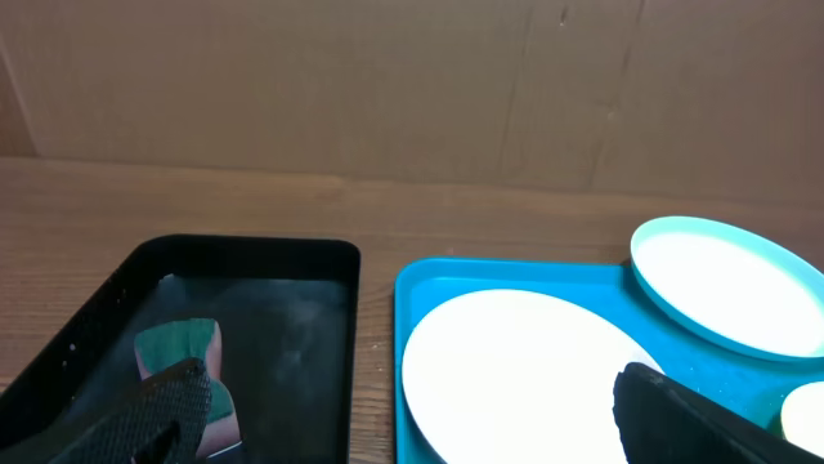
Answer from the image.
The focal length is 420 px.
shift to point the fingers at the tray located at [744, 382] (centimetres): 25.7 right and 17.3 down
